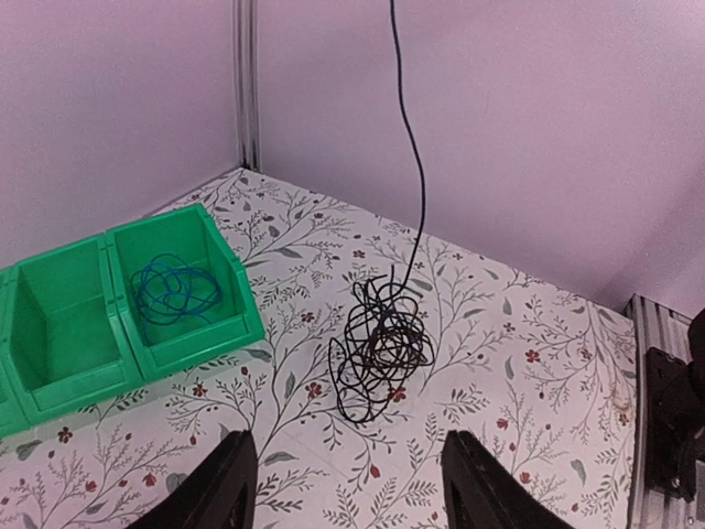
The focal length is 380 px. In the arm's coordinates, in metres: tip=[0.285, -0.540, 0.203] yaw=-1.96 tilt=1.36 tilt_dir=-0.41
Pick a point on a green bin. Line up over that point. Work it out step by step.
Green bin: pixel (187, 234)
Spot straight below the gripper: below the image
Gap right in the image ≈ -0.179 m
Gap up in the image ≈ 0.303 m
Image right, in the arm's axes = (cos(yaw), sin(yaw)) = (cos(-1.96), sin(-1.96)) = (-0.379, -0.925)
Image up, in the arm's axes = (-sin(yaw), cos(yaw)) = (0.925, -0.379)
Move = gap right * image right + gap up * image up = -0.179 * (-0.379, -0.925) + 0.303 * (0.925, -0.379) = (0.348, 0.051) m
Goal = tip + move = (0.285, -0.540) + (0.348, 0.051) = (0.633, -0.489) m
Distance to move = sqrt(0.348^2 + 0.051^2) = 0.352 m
Already lined up (within 0.02 m)? 0.352 >= 0.02, so no
